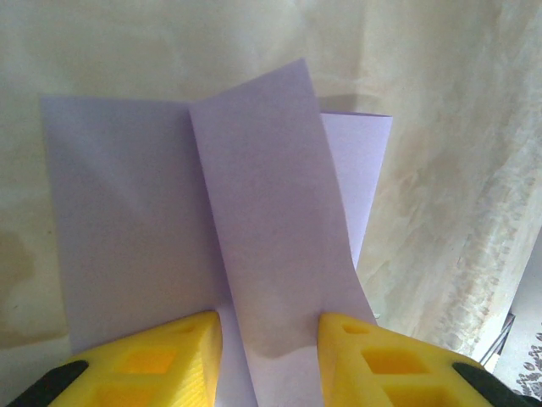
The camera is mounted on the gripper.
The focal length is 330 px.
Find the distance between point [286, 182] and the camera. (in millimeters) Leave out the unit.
76
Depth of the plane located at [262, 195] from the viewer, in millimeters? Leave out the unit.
75
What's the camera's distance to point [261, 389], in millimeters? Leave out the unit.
99
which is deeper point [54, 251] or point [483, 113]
point [483, 113]
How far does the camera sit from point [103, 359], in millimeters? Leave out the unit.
66
